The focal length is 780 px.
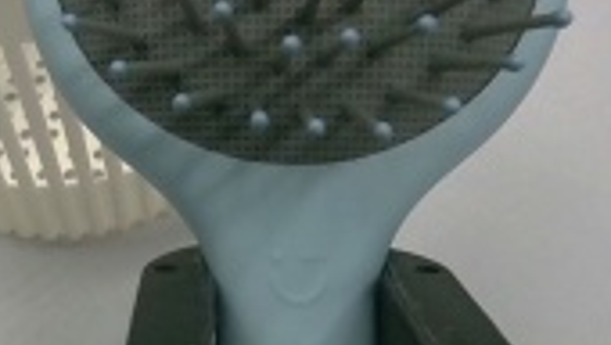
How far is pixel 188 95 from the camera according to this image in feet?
0.296

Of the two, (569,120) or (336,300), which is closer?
(336,300)

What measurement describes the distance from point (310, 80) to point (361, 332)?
30mm

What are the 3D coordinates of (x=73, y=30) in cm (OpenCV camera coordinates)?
(-2.7, -1.6, 8.9)

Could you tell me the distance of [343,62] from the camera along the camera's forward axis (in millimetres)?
91

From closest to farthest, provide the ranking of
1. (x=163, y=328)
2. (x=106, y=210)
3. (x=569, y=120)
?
1. (x=163, y=328)
2. (x=106, y=210)
3. (x=569, y=120)

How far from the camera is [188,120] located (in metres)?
0.091

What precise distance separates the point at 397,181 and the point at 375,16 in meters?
0.019

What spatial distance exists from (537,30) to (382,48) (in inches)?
0.70

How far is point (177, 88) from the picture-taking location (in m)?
0.091

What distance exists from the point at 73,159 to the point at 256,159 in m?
0.117

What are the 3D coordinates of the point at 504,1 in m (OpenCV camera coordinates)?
(0.022, -0.019, 0.093)

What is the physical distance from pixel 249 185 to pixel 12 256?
0.160 metres

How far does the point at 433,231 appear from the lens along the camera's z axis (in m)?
0.247

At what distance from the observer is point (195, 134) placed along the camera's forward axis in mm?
91

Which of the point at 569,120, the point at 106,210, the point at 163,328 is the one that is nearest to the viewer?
the point at 163,328

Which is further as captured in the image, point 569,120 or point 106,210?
point 569,120

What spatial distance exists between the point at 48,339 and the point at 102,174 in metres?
0.050

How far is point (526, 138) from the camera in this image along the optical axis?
0.276m

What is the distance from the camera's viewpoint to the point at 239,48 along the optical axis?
90 mm

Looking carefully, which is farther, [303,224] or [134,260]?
[134,260]

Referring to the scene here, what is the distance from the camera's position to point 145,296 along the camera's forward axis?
3.53 inches

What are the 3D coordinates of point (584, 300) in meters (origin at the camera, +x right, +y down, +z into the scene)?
(0.081, 0.038, 0.235)
